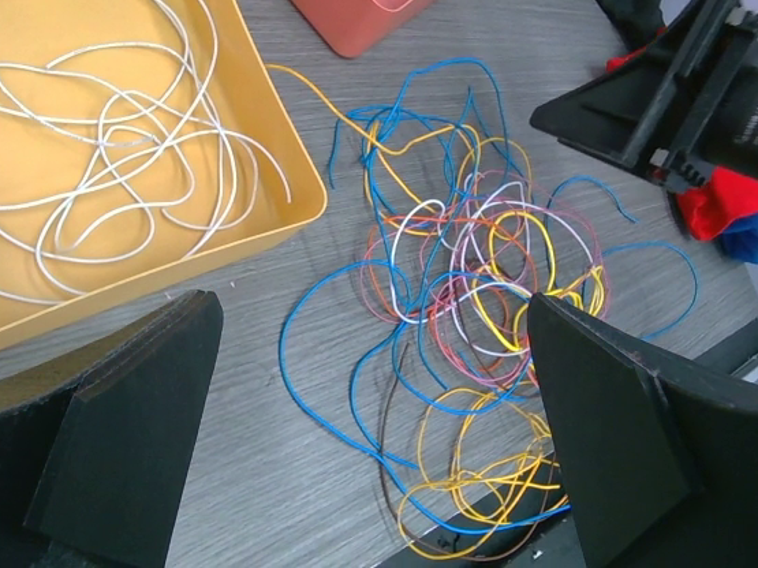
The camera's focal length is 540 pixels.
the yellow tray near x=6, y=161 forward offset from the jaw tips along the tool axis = 4 in
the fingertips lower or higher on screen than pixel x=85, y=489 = higher
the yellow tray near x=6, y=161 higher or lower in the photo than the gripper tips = higher
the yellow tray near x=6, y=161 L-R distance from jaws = 7 in left
